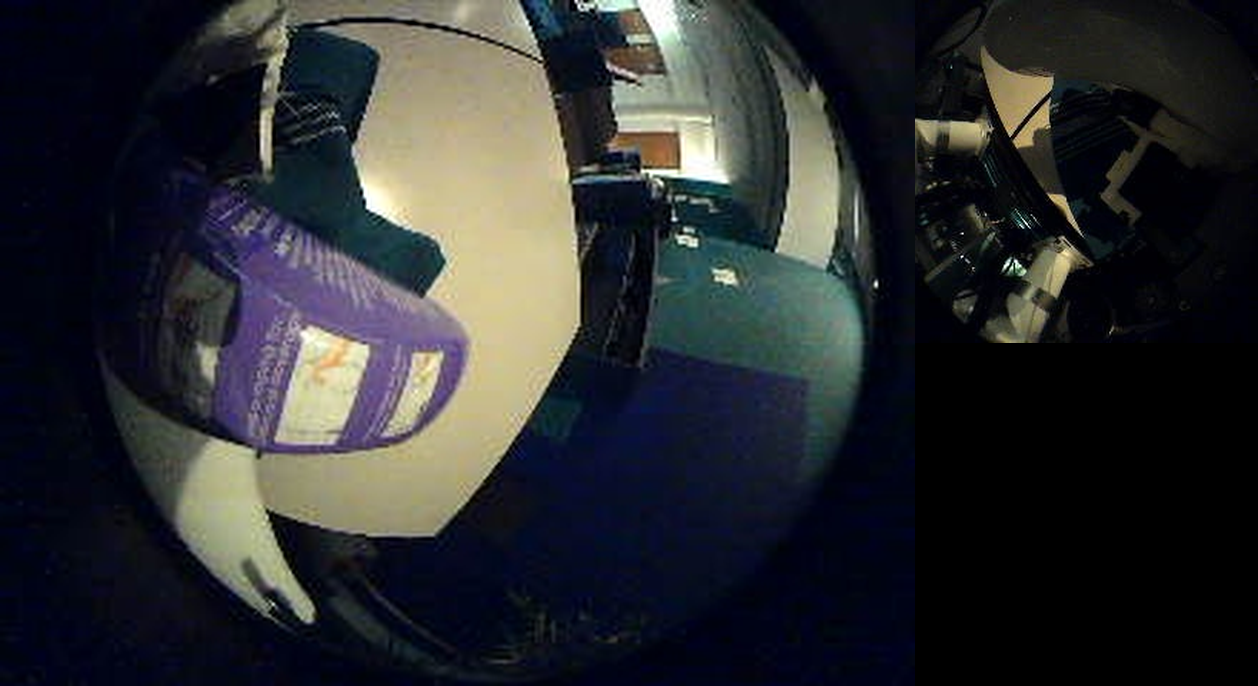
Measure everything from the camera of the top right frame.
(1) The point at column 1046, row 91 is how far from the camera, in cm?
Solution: 14.8 centimetres
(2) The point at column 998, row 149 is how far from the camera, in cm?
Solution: 25.9 centimetres
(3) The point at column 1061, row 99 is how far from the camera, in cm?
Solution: 12.1 centimetres
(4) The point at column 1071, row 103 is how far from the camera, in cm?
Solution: 12.0 centimetres
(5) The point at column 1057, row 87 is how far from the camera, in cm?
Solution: 11.8 centimetres
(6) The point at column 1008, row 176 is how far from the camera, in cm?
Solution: 26.6 centimetres
